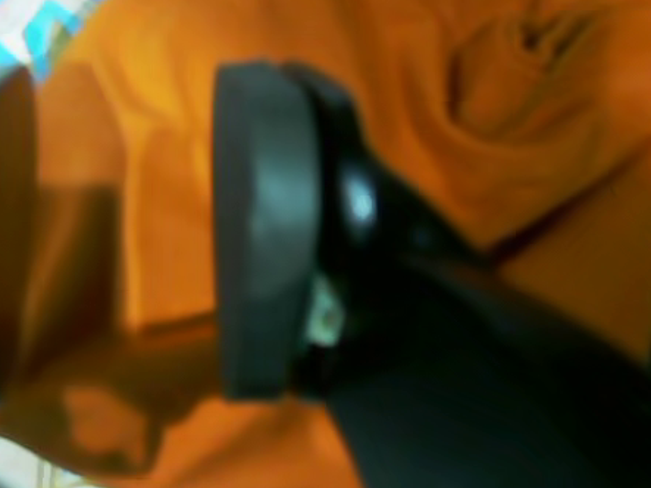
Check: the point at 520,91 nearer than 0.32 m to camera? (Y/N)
Y.
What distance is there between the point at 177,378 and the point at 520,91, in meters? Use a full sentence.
The straight-line distance between the point at 177,378 and the point at 520,91 is 0.112 m.
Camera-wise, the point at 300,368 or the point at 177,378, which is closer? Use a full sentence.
From the camera's viewpoint, the closer of the point at 300,368 and the point at 177,378 is the point at 300,368.
